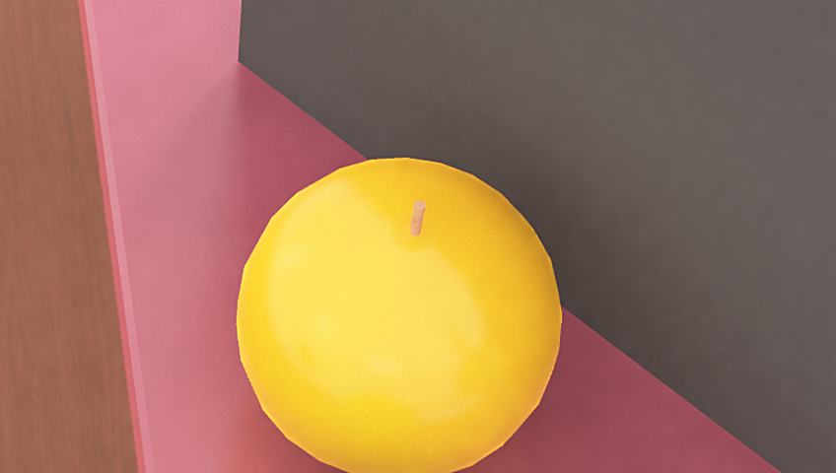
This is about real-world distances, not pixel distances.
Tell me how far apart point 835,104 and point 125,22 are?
0.23m

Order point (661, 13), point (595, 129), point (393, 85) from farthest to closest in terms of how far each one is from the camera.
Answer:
point (393, 85) → point (595, 129) → point (661, 13)

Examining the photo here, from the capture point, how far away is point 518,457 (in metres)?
0.54

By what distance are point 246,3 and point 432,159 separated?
6.8cm

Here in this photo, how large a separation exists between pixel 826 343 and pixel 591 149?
72 millimetres

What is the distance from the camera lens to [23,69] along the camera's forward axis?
5.811ft

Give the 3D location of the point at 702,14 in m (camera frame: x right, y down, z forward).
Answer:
(0.061, -0.048, 0.467)

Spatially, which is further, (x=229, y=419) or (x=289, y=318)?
(x=229, y=419)

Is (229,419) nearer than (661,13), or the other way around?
(661,13)

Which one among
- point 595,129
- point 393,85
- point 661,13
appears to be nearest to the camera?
point 661,13

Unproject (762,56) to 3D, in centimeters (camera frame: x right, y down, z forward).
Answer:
(7.3, -3.8, 46.2)

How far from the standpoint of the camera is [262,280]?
501 millimetres

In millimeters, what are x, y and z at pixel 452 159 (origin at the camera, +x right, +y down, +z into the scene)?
(9, -20, 565)

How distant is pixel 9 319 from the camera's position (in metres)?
1.63

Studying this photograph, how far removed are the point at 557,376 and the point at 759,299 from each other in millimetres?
68

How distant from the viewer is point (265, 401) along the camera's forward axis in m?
0.51

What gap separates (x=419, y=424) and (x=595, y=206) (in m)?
0.08

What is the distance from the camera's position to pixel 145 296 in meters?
0.56

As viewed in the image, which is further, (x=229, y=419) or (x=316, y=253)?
(x=229, y=419)

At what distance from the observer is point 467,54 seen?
1.750ft

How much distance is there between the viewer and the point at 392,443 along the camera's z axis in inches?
19.42

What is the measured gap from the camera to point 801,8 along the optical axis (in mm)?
445

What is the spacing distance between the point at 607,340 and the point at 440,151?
0.07 meters
